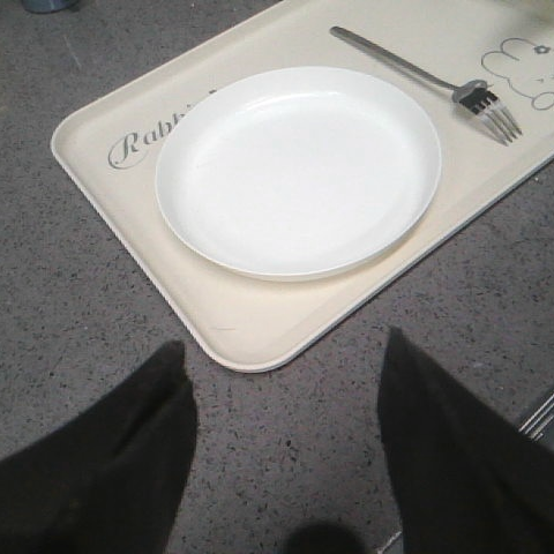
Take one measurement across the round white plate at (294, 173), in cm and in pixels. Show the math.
True size: about 18.0 cm
Opposite edges: (156, 173), (439, 173)
Size in the image = 439 - 156 = 283 px
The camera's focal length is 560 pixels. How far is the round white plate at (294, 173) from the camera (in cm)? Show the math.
Distance from the camera = focal length * true size / size in the image = 560 * 18.0 / 283 = 35.6 cm
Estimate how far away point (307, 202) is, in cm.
36.1
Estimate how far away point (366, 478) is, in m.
0.26
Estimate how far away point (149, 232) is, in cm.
36.4
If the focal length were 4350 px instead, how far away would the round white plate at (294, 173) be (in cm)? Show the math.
Distance from the camera = focal length * true size / size in the image = 4350 * 18.0 / 283 = 276.7 cm
